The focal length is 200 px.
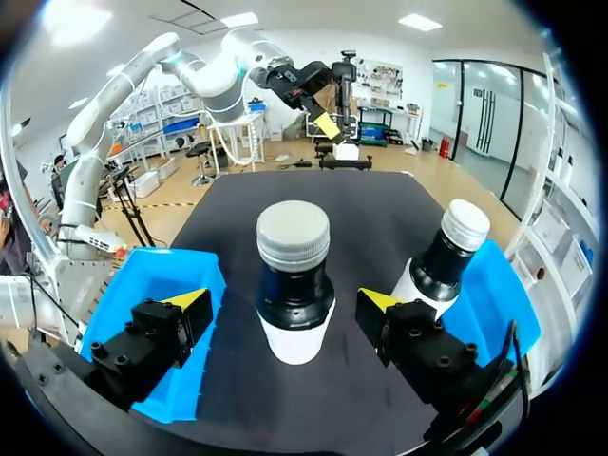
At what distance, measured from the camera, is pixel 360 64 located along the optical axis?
2.99 meters

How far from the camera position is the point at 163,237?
61.53 inches

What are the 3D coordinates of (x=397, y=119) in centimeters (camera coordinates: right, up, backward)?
(232.2, 228.4, -359.0)

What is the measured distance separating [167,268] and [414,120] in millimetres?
4985

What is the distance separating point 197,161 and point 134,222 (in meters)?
1.72

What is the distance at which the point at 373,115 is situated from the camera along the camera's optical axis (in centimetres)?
346.4

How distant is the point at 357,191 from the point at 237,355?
1.576ft

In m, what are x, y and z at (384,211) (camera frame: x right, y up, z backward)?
(0.221, 0.026, -0.451)

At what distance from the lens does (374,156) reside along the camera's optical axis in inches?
117.97

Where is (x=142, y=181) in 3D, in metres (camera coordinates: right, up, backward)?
(-2.057, 0.551, -2.143)

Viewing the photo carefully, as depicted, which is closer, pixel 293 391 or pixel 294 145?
pixel 293 391

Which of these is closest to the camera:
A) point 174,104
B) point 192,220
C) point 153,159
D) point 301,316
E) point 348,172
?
point 301,316

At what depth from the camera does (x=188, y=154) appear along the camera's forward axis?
2.17 meters

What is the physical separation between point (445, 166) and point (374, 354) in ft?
12.70

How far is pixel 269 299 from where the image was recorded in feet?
0.42

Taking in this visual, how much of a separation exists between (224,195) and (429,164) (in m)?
3.52

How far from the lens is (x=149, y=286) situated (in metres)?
0.28

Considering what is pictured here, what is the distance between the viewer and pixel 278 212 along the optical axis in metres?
0.11

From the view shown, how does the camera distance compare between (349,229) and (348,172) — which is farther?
(348,172)

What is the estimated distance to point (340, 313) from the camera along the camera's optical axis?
0.26 metres

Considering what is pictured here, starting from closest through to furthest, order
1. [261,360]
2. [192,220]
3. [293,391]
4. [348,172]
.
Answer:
[293,391] < [261,360] < [192,220] < [348,172]

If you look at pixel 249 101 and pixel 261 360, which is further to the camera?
pixel 249 101

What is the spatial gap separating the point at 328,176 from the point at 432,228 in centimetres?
34.8
